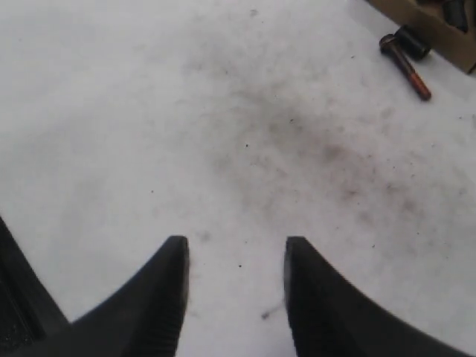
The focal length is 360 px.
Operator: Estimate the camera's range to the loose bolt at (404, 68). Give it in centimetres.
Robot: 35.6
